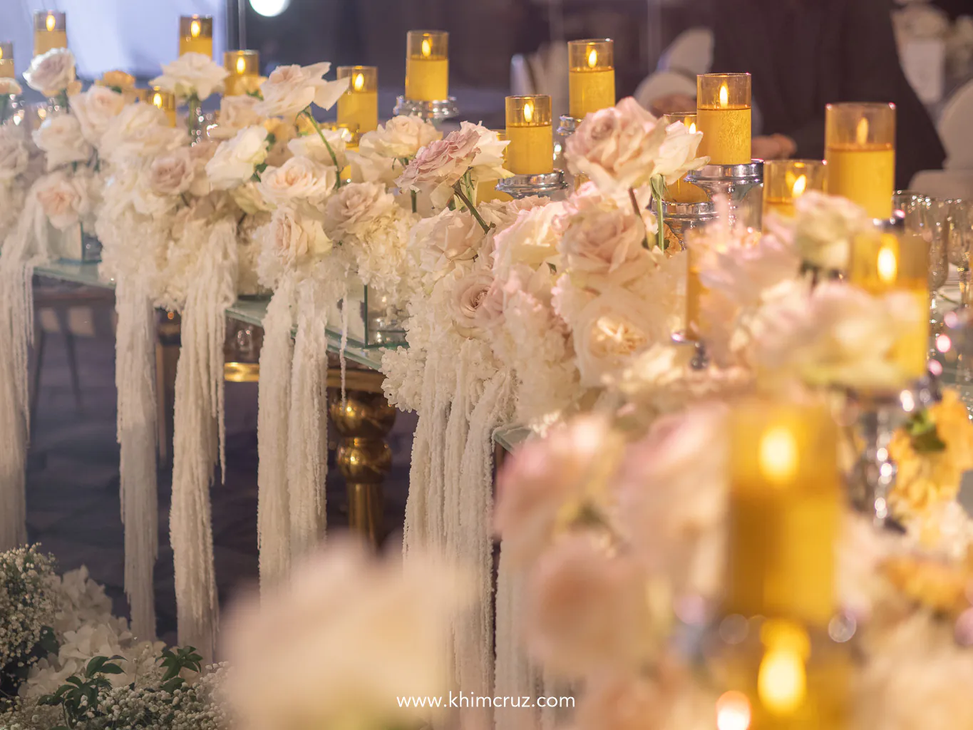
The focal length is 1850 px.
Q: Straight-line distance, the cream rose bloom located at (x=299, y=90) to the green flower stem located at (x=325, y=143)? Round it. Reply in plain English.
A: Straight-line distance, the cream rose bloom located at (x=299, y=90) to the green flower stem located at (x=325, y=143): 8 centimetres.
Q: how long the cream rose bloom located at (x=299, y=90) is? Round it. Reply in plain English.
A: The real-world length of the cream rose bloom located at (x=299, y=90) comes to approximately 12 centimetres.
